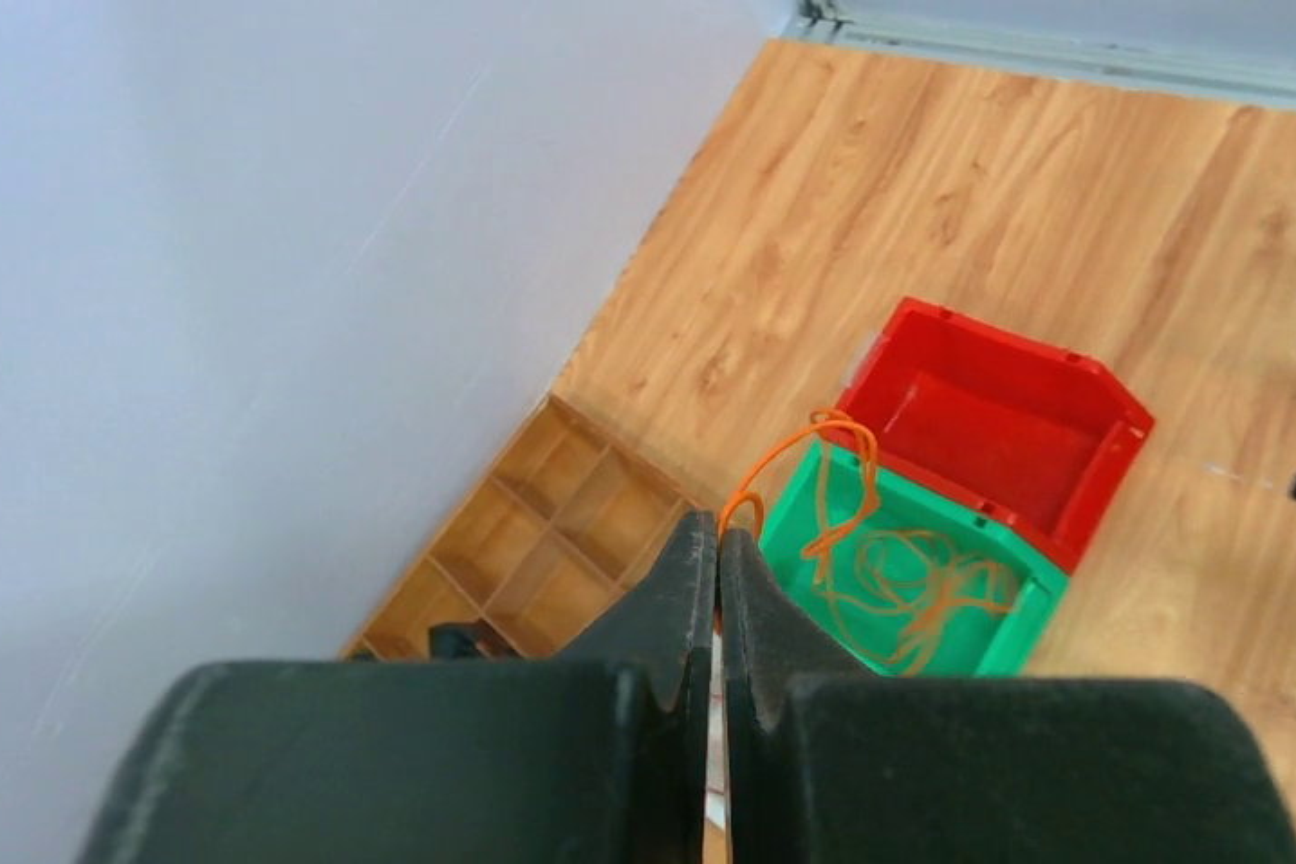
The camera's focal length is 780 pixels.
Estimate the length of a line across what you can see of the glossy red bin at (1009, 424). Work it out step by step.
Actual span: about 18.1 cm
Edge pixels: (873, 346), (1115, 486)
Span in the image = sqrt((1115 - 873)^2 + (486 - 346)^2) = 280 px
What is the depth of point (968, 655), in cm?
51.9
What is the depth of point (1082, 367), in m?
0.49
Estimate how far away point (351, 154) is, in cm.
51.0
